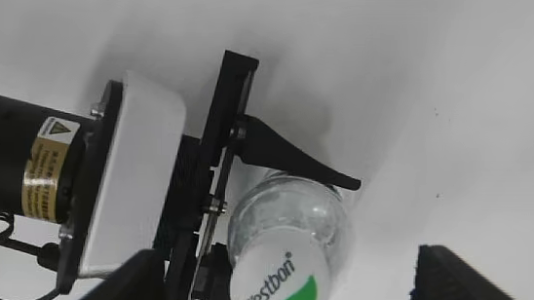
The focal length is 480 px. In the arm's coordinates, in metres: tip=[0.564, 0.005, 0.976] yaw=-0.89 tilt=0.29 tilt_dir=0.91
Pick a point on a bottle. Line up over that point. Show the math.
Bottle: at (288, 236)
Spot straight below the gripper: (296, 253)
Offset right in the image ~ -0.002 m
Offset up in the image ~ 0.004 m
Image right, in the arm's axes = (cos(yaw), sin(yaw)) = (cos(-0.89), sin(-0.89)) = (0.629, -0.777)
Image up, in the arm's axes = (-sin(yaw), cos(yaw)) = (0.777, 0.629)
Move = offset right * image right + offset up * image up = -0.002 * (0.629, -0.777) + 0.004 * (0.777, 0.629) = (0.002, 0.004) m
Target = tip + move = (0.564, 0.005) + (0.002, 0.004) = (0.566, 0.009) m
Length of the move = sqrt(0.002**2 + 0.004**2) = 0.004 m
Lined up before the move (within 0.02 m)? 0.004 < 0.02, so yes
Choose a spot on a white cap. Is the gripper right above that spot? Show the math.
White cap: at (280, 289)
Spot straight below the gripper: (296, 253)
Offset right in the image ~ -0.005 m
Offset up in the image ~ -0.011 m
Image right, in the arm's axes = (cos(yaw), sin(yaw)) = (cos(-0.89), sin(-0.89)) = (0.629, -0.777)
Image up, in the arm's axes = (-sin(yaw), cos(yaw)) = (0.777, 0.629)
Move = offset right * image right + offset up * image up = -0.005 * (0.629, -0.777) + (-0.011) * (0.777, 0.629) = (-0.012, -0.003) m
Target = tip + move = (0.564, 0.005) + (-0.012, -0.003) = (0.552, 0.002) m
Length of the move = sqrt((-0.012)**2 + (-0.003)**2) = 0.012 m
Lined up (within 0.02 m)? 0.012 < 0.02, so yes
